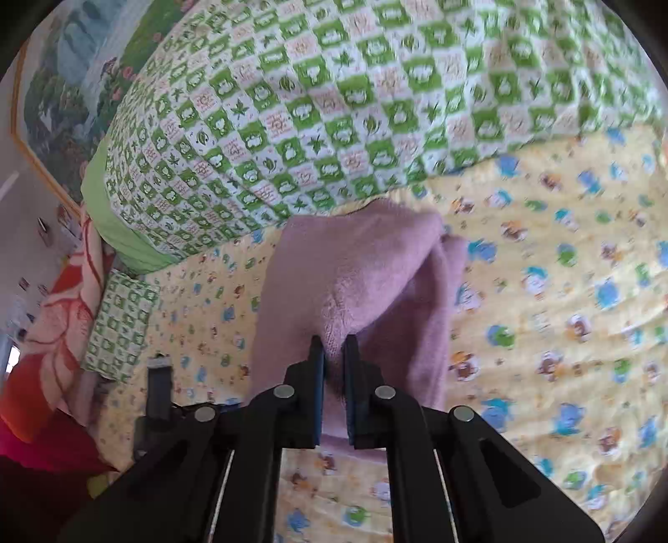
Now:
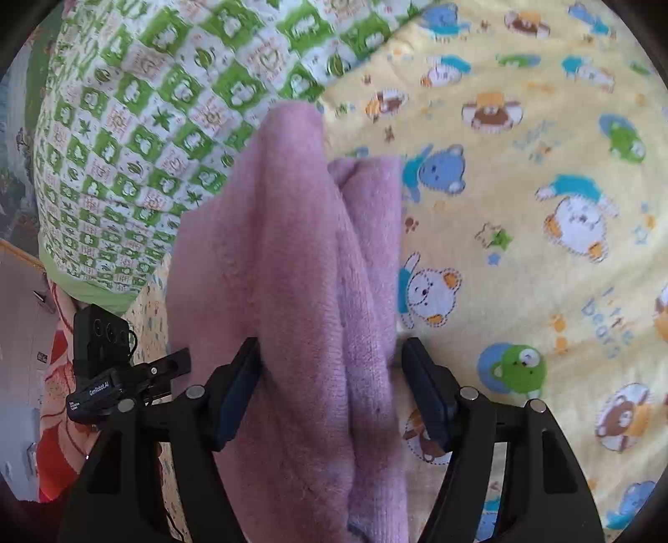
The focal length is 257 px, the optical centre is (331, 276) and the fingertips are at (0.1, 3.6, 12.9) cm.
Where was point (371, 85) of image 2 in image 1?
[459, 191]
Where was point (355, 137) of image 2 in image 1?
[443, 218]
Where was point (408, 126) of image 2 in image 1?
[473, 224]
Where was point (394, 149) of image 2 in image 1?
[464, 233]
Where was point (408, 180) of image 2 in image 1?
[469, 251]
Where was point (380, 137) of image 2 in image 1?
[458, 224]
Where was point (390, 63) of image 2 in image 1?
[472, 183]
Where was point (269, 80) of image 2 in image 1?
[403, 161]
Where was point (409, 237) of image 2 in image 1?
[466, 275]
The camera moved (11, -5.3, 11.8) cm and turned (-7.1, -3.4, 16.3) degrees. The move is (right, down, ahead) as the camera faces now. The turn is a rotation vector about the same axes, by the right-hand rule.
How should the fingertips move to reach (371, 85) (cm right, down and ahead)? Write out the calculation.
Match in image 1: (459, 191)
Lens distortion: too large to triangulate
Depth by eye ≈ 14.4 cm
Right of the camera ≈ 2.9 cm
Down from the camera ≈ -13.5 cm
Offset = (right, down, depth) - fingertips = (2.9, -13.5, 14.4) - (0.1, 3.6, 12.9) = (2.8, -17.1, 1.5) cm
Between the fingers? no
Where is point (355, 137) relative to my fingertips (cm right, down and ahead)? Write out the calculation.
Match in image 1: (443, 218)
Lens distortion: too large to triangulate
Depth by eye ≈ 15.5 cm
Right of the camera ≈ 1.7 cm
Down from the camera ≈ -9.3 cm
Offset = (right, down, depth) - fingertips = (1.7, -9.3, 15.5) - (0.1, 3.6, 12.9) = (1.6, -12.9, 2.6) cm
Between the fingers? no
